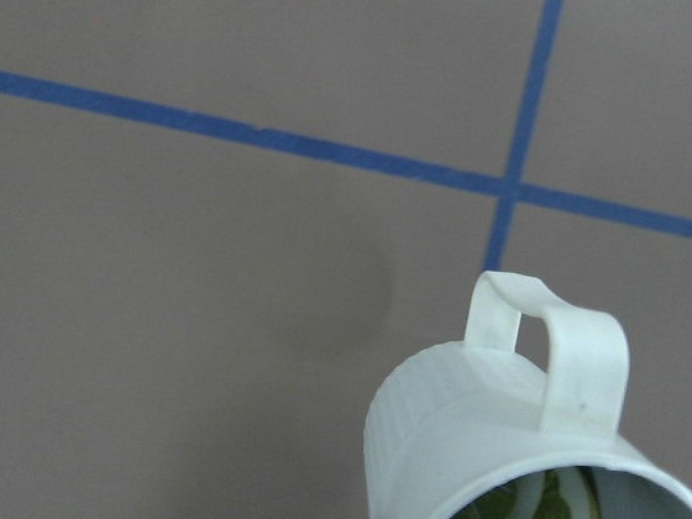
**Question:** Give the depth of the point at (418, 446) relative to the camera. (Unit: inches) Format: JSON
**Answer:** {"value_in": 6.0}

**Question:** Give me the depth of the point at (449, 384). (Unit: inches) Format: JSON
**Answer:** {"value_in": 6.9}

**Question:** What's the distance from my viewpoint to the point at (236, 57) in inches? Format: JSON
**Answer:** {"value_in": 11.0}

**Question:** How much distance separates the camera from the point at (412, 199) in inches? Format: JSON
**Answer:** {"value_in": 11.6}

